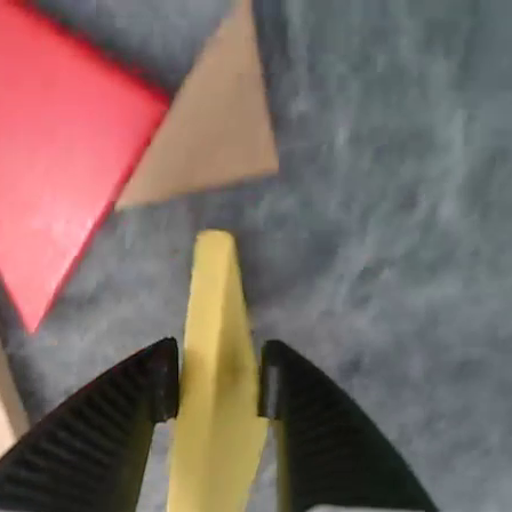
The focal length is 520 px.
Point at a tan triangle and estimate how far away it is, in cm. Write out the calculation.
Pixel: (206, 137)
Edges: (174, 99), (278, 157)
Apparent span = √((278 − 174)² + (157 − 99)²) = 119 px
True span ≈ 2.4 cm
Distance = focal length × true span / apparent span = 520 × 2.4 / 119 = 10.5 cm
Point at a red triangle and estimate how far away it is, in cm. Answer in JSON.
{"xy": [24, 150], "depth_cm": 10.8}
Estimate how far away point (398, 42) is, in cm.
10.1
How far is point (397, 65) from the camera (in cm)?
10.3
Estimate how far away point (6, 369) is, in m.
0.14
